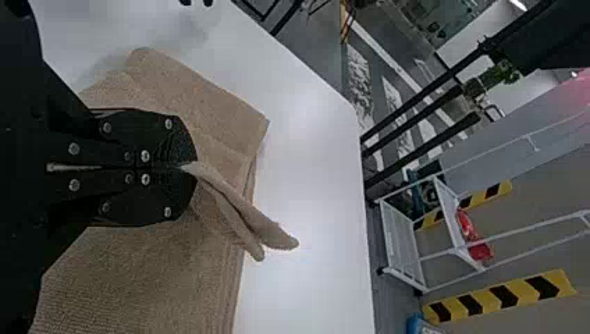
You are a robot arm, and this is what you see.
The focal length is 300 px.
I'd like the distance from the camera to the surface at (148,276). No need to be exact. Tell me briefly. Answer: 22 centimeters, roughly.
Measure the straight-line distance from the surface at (163,253) to the towel at (159,277). No need to be exact. Tell me briefly. Answer: Straight line: 2 centimeters.
Give the depth of the towel at (159,277) relative to the camera. No need to be exact. Tell me briefly. Answer: I'd say 23 centimeters.
Order the surface at (484,163) and the surface at (106,265) by distance to the camera: which is closest? Tell me briefly. Answer: the surface at (106,265)
